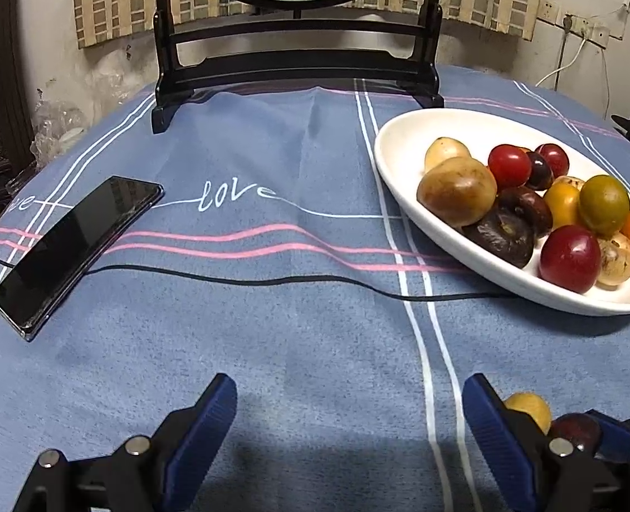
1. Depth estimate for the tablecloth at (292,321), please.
about 17 centimetres
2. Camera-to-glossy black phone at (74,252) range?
about 20 centimetres
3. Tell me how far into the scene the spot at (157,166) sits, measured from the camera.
about 29 centimetres
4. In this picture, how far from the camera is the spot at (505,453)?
about 7 centimetres
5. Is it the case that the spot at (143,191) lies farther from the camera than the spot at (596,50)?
no
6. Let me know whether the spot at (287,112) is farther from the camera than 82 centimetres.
no
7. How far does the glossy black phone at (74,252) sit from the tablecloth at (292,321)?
about 17 centimetres
